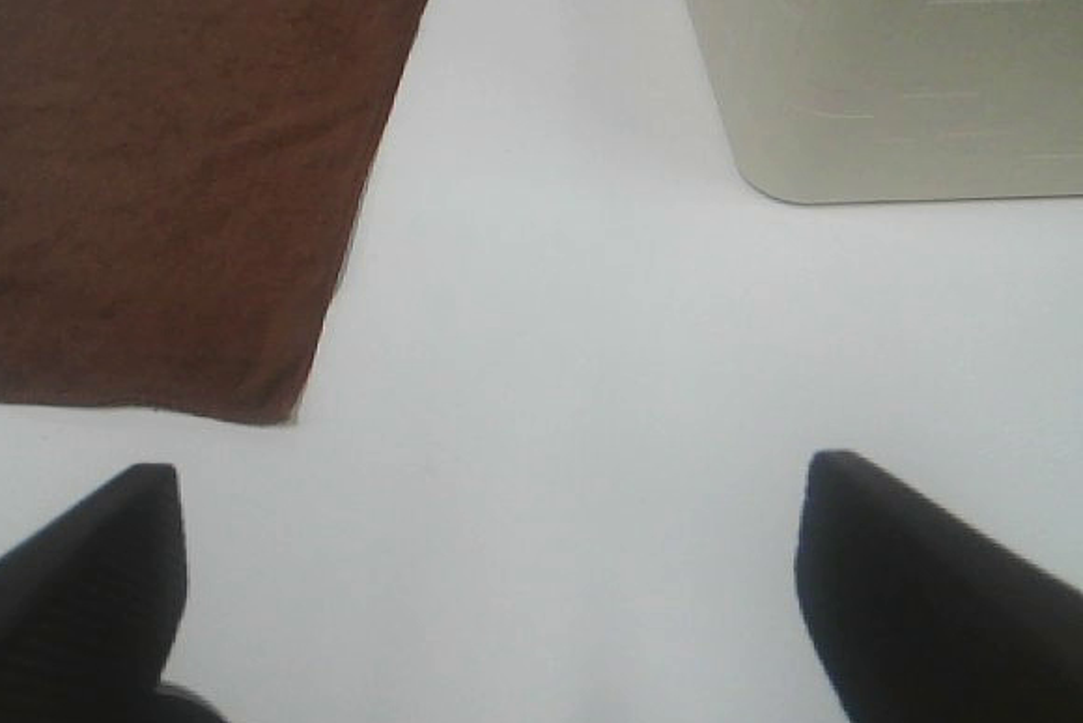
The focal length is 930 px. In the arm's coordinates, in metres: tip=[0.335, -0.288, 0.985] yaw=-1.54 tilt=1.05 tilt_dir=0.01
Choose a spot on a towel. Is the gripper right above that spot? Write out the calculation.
Towel: pixel (148, 126)
Going straight down, the gripper lands: below the picture
Gap right in the picture ≈ -0.163 m
Gap up in the picture ≈ 0.337 m
Picture right, in the arm's axes = (cos(yaw), sin(yaw)) = (cos(-1.54), sin(-1.54)) = (0.031, -1.000)
Picture up, in the arm's axes = (-sin(yaw), cos(yaw)) = (1.000, 0.031)
Move = gap right × picture right + gap up × picture up = -0.163 × (0.031, -1.000) + 0.337 × (1.000, 0.031) = (0.332, 0.173) m
Target = tip + move = (0.335, -0.288) + (0.332, 0.173) = (0.667, -0.115) m
Length of the move = √(0.332² + 0.173²) = 0.374 m
Lined up (within 0.02 m)? 0.374 ≥ 0.02, so no
